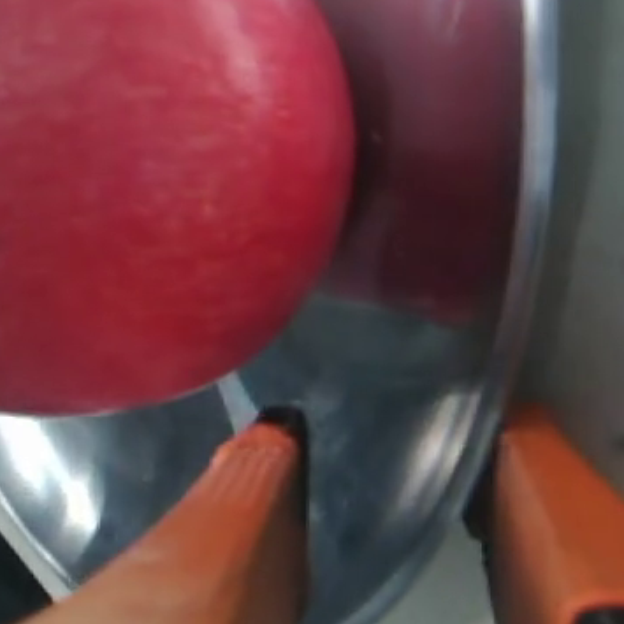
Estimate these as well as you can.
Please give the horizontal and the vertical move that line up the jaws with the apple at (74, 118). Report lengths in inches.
1.4 left and 2.0 up

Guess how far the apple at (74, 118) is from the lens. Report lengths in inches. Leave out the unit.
3.9

